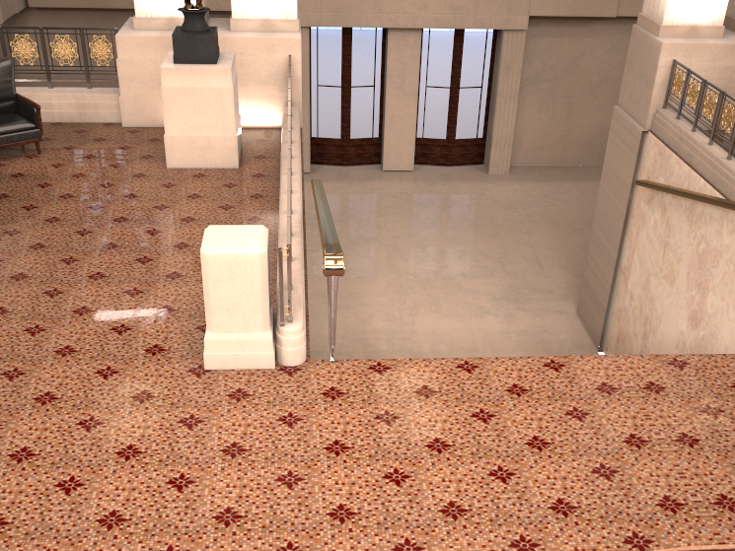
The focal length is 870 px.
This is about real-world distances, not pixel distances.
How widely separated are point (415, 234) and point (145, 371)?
9.82m

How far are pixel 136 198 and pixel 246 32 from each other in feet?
8.95

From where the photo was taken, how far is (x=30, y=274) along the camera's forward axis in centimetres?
654

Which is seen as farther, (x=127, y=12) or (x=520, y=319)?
(x=127, y=12)

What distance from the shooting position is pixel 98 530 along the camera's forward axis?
13.5ft

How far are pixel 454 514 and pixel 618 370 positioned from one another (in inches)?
72.2

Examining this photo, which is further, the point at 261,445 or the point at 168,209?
the point at 168,209

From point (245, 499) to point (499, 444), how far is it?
1.46m

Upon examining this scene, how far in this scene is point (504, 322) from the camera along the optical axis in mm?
12206

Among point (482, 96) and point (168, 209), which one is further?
point (482, 96)

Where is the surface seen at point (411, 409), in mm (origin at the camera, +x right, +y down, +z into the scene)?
(264, 795, 5104)

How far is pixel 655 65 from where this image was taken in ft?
33.0

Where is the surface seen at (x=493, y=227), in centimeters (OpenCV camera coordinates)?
(219, -82, 1524)

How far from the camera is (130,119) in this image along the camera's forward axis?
32.1ft

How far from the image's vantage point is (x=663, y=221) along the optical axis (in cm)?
976

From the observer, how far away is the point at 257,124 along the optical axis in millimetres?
9919

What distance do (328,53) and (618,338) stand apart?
852cm

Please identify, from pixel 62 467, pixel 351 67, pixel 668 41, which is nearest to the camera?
pixel 62 467

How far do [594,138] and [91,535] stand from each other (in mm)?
15682

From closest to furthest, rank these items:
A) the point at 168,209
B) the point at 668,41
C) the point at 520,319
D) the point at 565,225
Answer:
1. the point at 168,209
2. the point at 668,41
3. the point at 520,319
4. the point at 565,225

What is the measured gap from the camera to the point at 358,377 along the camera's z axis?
540 centimetres

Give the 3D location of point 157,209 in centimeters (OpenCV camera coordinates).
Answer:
(-185, -57, 774)

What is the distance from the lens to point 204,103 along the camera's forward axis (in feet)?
27.7
